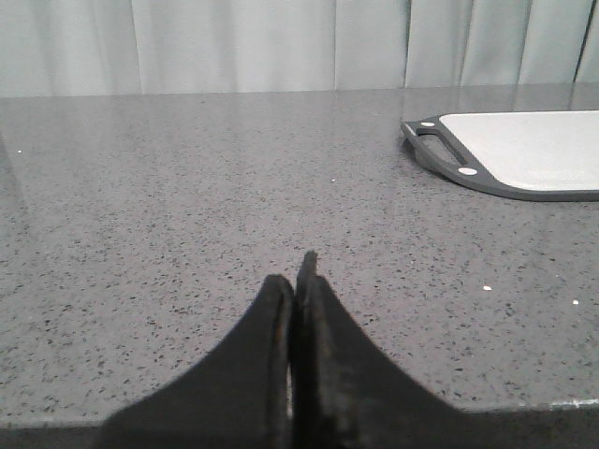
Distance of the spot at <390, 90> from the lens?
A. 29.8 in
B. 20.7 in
A
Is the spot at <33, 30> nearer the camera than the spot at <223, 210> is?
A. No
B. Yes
A
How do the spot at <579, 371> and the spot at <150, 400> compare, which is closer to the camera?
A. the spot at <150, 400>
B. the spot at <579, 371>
A
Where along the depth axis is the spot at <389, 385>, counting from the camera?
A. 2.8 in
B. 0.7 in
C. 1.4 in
A
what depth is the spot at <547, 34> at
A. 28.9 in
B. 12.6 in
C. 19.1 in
A
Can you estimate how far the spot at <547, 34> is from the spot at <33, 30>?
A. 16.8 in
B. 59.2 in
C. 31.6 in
C
